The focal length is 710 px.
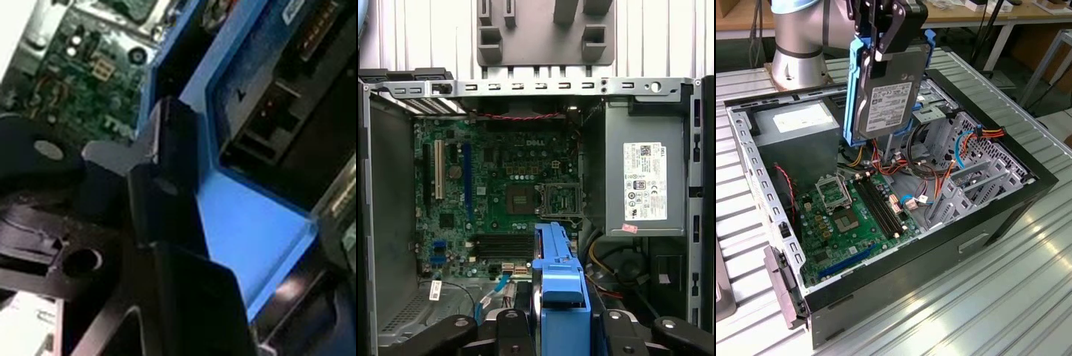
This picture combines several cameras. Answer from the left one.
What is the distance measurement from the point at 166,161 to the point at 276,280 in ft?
0.111

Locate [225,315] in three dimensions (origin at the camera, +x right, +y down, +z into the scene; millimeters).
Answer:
(6, 18, 89)

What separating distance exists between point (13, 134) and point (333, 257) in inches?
2.54

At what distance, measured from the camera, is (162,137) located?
13.8 centimetres

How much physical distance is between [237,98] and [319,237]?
33 mm

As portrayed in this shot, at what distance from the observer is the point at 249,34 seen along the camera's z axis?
0.153 metres

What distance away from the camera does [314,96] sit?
0.443 ft

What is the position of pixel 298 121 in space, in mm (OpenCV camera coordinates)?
(23, -11, 137)

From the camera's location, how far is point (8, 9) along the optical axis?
27.7 cm

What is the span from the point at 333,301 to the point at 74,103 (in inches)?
13.18

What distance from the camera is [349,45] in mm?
131

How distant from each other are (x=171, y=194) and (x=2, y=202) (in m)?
0.029

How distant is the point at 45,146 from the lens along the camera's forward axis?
11.0 centimetres

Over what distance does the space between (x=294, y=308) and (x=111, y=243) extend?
0.044 metres

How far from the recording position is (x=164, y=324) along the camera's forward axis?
8.4 cm

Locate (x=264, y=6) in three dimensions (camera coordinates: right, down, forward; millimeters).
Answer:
(18, -36, 151)

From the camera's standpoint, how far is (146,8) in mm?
414

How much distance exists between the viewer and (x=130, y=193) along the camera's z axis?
114mm
